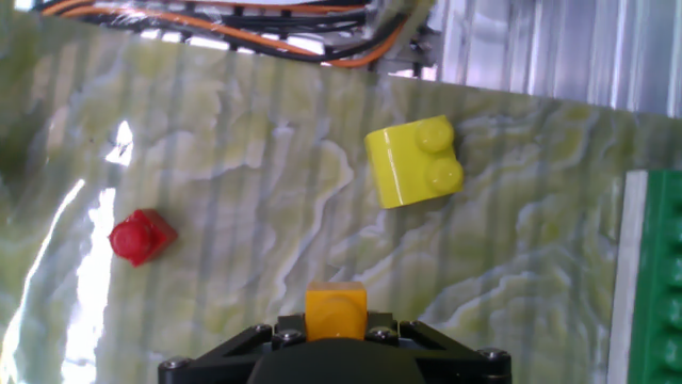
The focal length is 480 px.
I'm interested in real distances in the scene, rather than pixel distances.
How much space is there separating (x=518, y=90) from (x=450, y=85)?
0.205ft

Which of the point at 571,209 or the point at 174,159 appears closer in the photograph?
the point at 174,159

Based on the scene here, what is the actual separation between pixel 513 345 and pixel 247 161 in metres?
0.28

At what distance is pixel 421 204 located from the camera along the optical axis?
16.43 inches

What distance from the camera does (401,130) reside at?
0.38m

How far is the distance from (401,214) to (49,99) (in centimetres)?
30.2

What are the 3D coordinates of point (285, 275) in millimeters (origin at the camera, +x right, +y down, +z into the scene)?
(-50, 74, 404)

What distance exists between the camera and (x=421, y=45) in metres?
0.41

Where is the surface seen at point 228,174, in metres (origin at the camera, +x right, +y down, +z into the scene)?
(-0.097, -0.011, 0.403)

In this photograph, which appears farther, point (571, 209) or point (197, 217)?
point (571, 209)

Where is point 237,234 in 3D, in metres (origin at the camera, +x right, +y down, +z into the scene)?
(-0.089, 0.039, 0.402)

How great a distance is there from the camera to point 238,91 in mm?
406

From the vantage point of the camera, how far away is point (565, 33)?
1.437 ft

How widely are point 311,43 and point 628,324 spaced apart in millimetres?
359

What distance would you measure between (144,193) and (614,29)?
44.0 cm

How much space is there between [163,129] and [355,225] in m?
0.18

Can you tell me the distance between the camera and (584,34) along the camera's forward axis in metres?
0.44

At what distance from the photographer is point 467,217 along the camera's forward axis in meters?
0.42

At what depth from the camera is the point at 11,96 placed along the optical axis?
1.262 feet

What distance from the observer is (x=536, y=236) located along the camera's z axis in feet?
1.40
